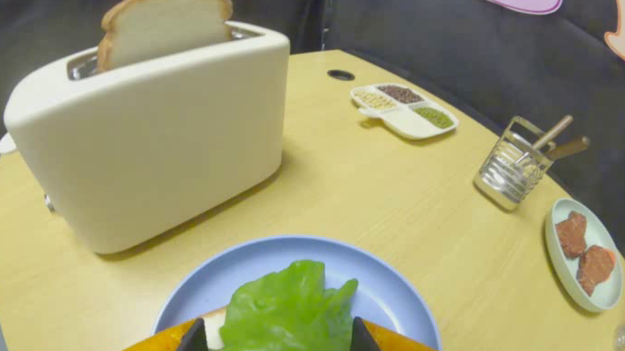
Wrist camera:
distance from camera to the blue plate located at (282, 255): 8.8 in
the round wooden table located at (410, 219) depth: 12.1 in
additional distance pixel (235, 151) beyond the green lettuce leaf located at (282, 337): 4.1 in
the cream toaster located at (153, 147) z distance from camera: 6.9 in
